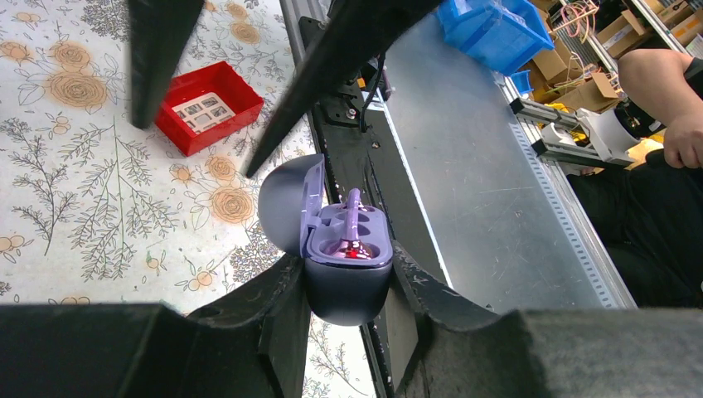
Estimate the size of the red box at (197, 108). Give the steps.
Real size ≈ 10.2 cm
Edges: (160, 128), (245, 83)
Size in the image = √((245 − 160)² + (128 − 83)²) = 96 px
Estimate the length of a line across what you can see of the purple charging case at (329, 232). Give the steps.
Real size ≈ 5.5 cm
Edges: (286, 162), (379, 312)
Size in the image = √((379 − 286)² + (312 − 162)²) = 176 px
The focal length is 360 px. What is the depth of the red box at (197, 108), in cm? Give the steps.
Depth = focal length × real size / size in the image = 360 × 10.2 / 96 = 38.2 cm
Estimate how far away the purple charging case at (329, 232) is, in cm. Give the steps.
Depth = focal length × real size / size in the image = 360 × 5.5 / 176 = 11.2 cm
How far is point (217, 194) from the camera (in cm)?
34.4
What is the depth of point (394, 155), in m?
0.501
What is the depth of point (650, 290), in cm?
74.3
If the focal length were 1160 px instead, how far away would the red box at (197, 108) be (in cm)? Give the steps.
Depth = focal length × real size / size in the image = 1160 × 10.2 / 96 = 123.2 cm
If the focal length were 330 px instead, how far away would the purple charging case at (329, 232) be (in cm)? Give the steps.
Depth = focal length × real size / size in the image = 330 × 5.5 / 176 = 10.3 cm
